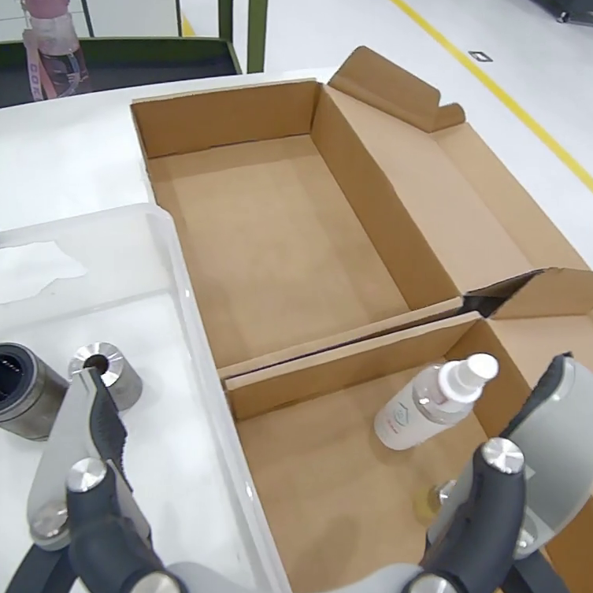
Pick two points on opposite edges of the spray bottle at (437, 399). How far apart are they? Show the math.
Physical span ≈ 3.9 cm
Edges: (415, 376), (458, 422)
Span in the image = √((458 − 415)² + (422 − 376)²) = 63 px
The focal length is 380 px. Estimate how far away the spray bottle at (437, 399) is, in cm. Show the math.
Distance from the camera = focal length × physical span ÷ span in the image = 380 × 3.9 ÷ 63 = 23.5 cm
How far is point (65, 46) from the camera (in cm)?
66.4
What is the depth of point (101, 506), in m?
0.077
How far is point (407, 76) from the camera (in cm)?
46.4
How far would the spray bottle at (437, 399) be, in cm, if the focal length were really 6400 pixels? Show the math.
Distance from the camera = focal length × physical span ÷ span in the image = 6400 × 3.9 ÷ 63 = 396.2 cm
